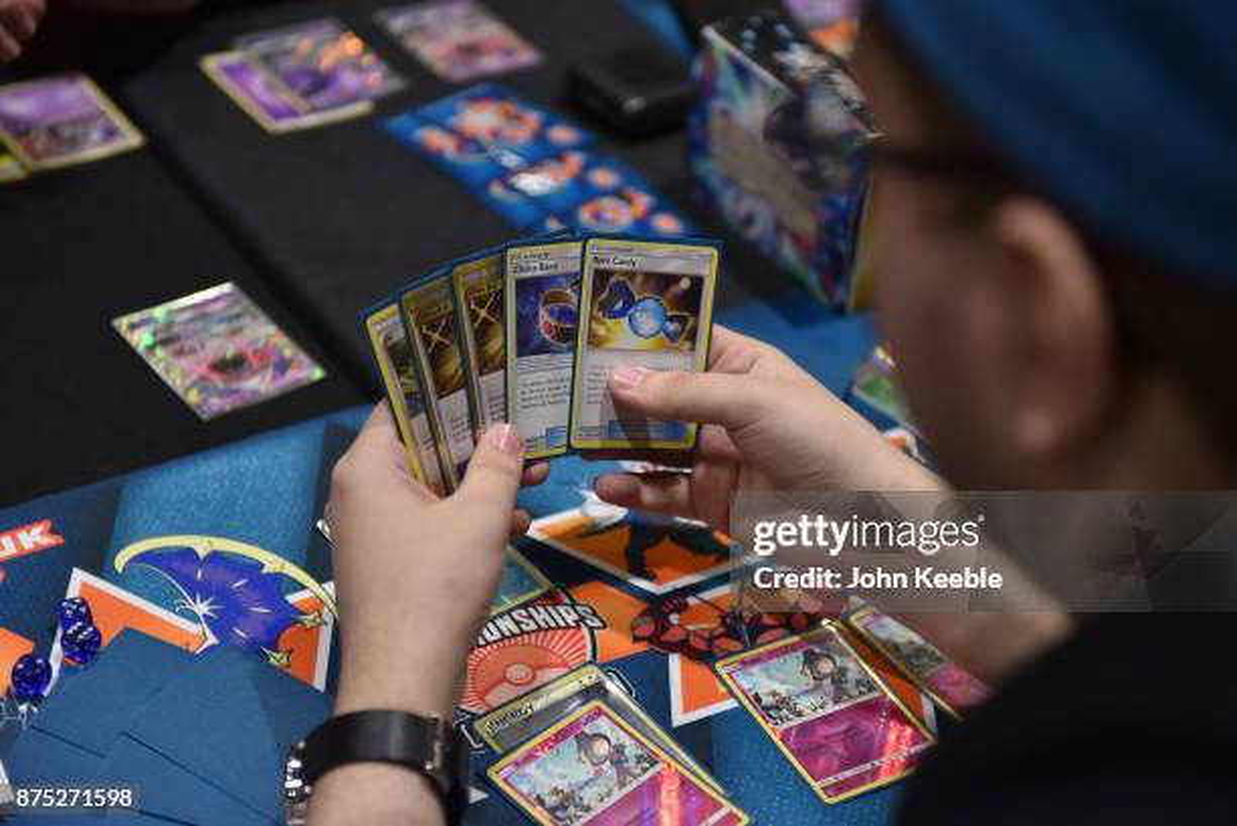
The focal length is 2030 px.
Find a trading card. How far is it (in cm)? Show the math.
Position in the image: (566, 703)
Endpoints: (478, 719), (716, 782)
Size in pixels = sqrt((716 - 478)^2 + (782 - 719)^2) = 246 px
Physical size: about 11.7 cm
Depth = focal length * physical size / size in pixels = 2030 * 11.7 / 246 = 96.5 cm
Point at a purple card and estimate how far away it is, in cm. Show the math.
Position in the image: (827, 713)
Endpoints: (744, 653), (904, 774)
Size in pixels = sqrt((904 - 744)^2 + (774 - 653)^2) = 201 px
Physical size: about 9.6 cm
Depth = focal length * physical size / size in pixels = 2030 * 9.6 / 201 = 97.0 cm
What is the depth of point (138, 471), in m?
1.094
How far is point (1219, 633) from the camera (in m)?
0.705
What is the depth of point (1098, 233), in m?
0.659
